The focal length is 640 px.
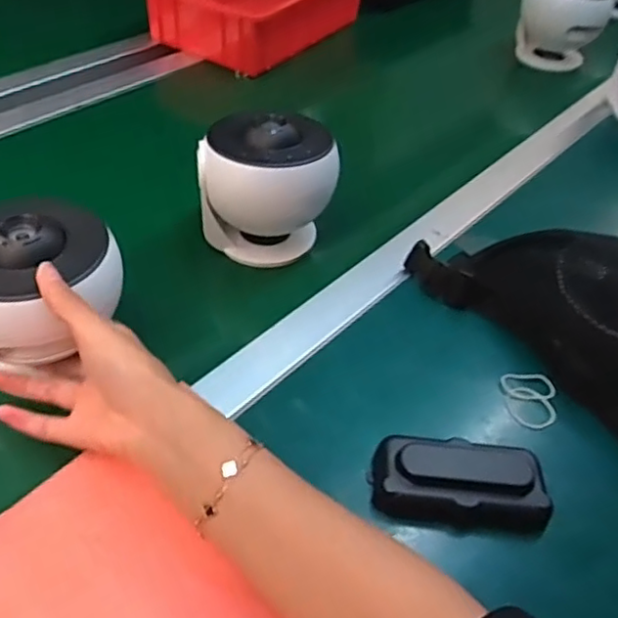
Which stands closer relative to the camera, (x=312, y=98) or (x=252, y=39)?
(x=252, y=39)

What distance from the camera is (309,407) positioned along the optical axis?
463 mm

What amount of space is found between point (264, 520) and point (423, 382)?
0.654 feet

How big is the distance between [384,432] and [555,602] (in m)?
0.141

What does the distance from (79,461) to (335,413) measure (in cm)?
17.5

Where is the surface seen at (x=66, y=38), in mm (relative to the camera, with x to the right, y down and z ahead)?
(-571, -635, 1459)

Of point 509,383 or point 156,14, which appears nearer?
point 509,383

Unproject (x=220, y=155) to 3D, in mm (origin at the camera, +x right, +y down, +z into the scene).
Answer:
(-71, -123, 509)

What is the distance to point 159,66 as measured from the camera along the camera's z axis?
862 millimetres

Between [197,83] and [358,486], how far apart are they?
644 mm

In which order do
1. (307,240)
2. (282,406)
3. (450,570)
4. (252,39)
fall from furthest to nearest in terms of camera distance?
(252,39), (307,240), (282,406), (450,570)

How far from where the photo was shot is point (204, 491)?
13.23 inches

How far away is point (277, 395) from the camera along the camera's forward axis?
1.504ft

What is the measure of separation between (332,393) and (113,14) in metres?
1.327

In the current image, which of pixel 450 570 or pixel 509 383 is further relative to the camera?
pixel 509 383

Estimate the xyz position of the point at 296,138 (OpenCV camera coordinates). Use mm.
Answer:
(-10, -141, 526)

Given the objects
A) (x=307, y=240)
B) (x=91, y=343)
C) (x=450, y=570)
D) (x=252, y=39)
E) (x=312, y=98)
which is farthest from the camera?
(x=312, y=98)

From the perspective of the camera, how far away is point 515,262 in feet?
1.732

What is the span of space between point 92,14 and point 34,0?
12.6cm

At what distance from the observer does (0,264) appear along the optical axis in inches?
15.74

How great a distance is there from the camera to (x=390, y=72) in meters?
1.514

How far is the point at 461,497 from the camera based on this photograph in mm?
402

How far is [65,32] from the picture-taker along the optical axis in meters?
1.453
